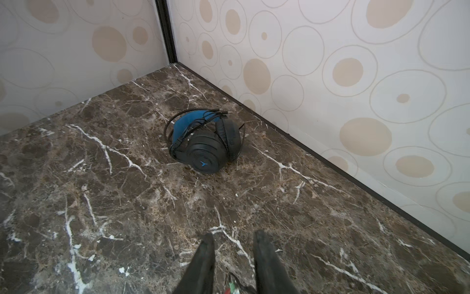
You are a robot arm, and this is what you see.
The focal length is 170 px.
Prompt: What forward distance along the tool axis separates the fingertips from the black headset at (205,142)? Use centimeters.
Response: approximately 25.9 cm

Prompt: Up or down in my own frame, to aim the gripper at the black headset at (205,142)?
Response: down

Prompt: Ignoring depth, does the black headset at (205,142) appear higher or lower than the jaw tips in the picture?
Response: higher

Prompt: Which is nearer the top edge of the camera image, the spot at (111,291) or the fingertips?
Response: the fingertips

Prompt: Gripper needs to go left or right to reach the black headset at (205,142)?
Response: left

